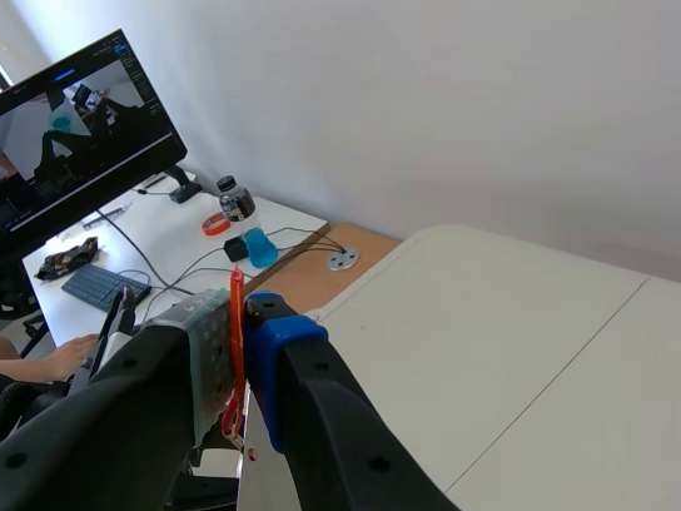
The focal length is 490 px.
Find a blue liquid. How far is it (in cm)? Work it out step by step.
Location: (262, 253)
Endpoints: (254, 228), (267, 266)
Size in the image = sqrt((267 - 254)^2 + (266 - 228)^2) = 40 px
Physical size: about 9.4 cm
Distance from the camera = focal length * physical size / size in the image = 490 * 9.4 / 40 = 115.2 cm
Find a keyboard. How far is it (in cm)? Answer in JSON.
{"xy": [93, 284], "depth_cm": 141.8}
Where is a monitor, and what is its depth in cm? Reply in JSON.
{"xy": [50, 149], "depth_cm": 129.8}
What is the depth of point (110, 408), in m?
0.077
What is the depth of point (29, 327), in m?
2.827
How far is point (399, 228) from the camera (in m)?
1.027
